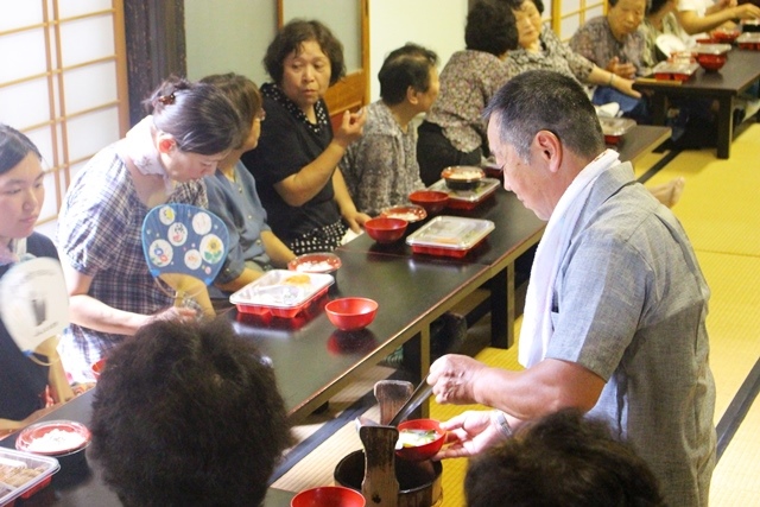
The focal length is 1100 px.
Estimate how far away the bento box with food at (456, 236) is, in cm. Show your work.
Endpoints: (406, 242), (495, 226)
Real size ≈ 30.5 cm
Size in pixels = sqrt((495 - 406)^2 + (242 - 226)^2) = 90 px
Distance from the camera = focal length * real size / size in pixels = 1100 * 30.5 / 90 = 372.8 cm
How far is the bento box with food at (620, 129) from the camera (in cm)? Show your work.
Endpoints: (600, 125), (637, 125)
Real size ≈ 17.2 cm
Size in pixels = 637 - 600 = 37 px
Distance from the camera = focal length * real size / size in pixels = 1100 * 17.2 / 37 = 511.4 cm
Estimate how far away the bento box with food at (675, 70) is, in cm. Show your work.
Endpoints: (652, 69), (696, 71)
Real size ≈ 28.1 cm
Size in pixels = sqrt((696 - 652)^2 + (71 - 69)^2) = 44 px
Distance from the camera = focal length * real size / size in pixels = 1100 * 28.1 / 44 = 702.5 cm
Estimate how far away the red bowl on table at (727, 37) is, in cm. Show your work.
Endpoints: (710, 34), (739, 34)
Real size ≈ 21.2 cm
Size in pixels = 739 - 710 = 29 px
Distance from the camera = focal length * real size / size in pixels = 1100 * 21.2 / 29 = 804.1 cm
